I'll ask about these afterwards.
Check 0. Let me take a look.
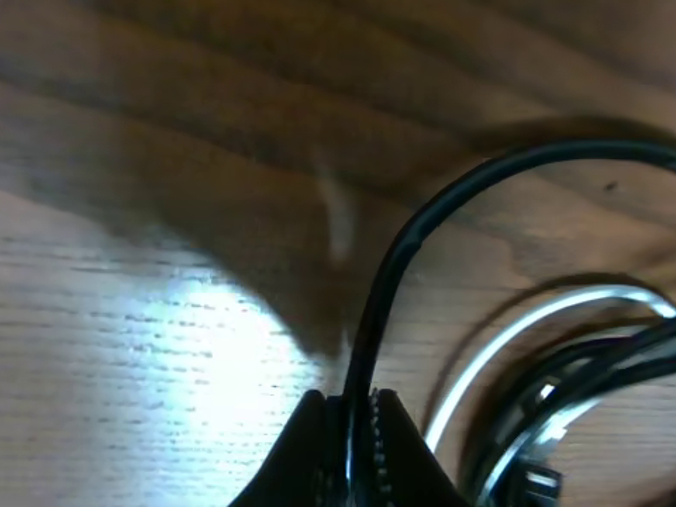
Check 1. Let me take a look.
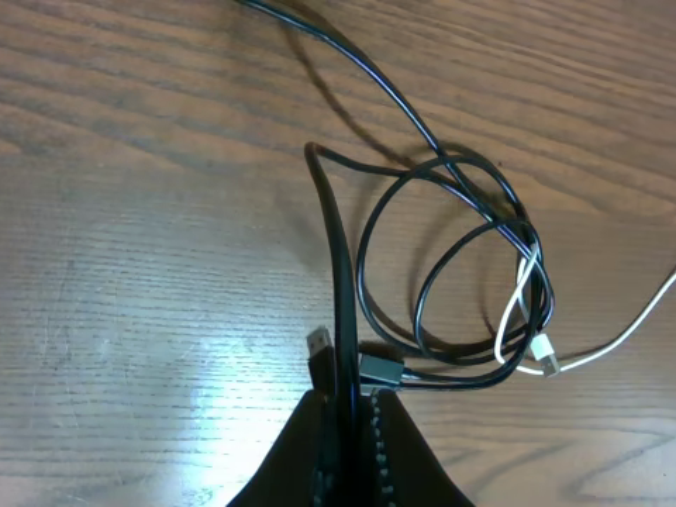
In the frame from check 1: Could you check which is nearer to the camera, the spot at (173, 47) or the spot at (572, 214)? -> the spot at (173, 47)
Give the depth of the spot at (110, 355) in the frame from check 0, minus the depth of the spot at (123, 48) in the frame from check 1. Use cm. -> -12.4 centimeters
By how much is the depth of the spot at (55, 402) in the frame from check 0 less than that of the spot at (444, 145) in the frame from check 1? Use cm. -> 16.8 centimeters
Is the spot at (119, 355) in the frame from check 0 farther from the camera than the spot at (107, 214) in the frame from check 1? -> no
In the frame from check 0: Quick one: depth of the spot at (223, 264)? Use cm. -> 9.1 centimeters
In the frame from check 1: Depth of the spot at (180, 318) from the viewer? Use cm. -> 25.9 centimeters
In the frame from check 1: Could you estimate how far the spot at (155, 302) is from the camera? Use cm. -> 25.4 centimeters
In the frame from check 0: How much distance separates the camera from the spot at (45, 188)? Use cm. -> 8.0 centimeters
